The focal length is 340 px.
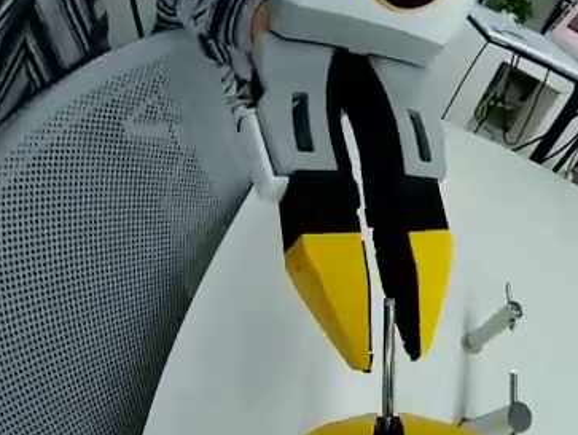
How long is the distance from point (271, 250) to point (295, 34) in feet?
0.60

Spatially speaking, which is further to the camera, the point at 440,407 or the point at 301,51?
the point at 440,407

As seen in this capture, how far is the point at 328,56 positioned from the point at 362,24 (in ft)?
0.06

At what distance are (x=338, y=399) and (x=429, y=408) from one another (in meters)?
0.07

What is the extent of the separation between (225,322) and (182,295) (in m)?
0.06

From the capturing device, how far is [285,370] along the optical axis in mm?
208

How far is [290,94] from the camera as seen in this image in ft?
0.38

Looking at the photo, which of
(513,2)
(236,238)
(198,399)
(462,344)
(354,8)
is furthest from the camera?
(513,2)

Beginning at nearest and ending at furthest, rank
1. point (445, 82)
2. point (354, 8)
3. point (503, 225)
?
point (354, 8), point (503, 225), point (445, 82)

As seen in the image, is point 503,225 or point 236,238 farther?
point 503,225

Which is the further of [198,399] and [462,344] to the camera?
[462,344]

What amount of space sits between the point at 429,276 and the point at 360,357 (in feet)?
0.12

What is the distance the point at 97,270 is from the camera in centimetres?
20.1

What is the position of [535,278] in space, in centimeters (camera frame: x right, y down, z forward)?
(25.4, 5.7, 27.9)

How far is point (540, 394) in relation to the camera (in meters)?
0.19

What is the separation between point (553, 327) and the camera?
0.24 metres

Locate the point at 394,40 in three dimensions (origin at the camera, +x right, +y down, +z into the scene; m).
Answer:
(0.039, -0.075, 0.122)

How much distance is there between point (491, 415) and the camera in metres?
0.15

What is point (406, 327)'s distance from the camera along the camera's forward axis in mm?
112

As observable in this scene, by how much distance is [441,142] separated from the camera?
0.438ft

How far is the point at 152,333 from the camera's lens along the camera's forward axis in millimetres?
238

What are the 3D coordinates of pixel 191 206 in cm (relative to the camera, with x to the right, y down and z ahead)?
(-8.2, -1.1, 27.8)

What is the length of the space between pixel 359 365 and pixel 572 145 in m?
1.92
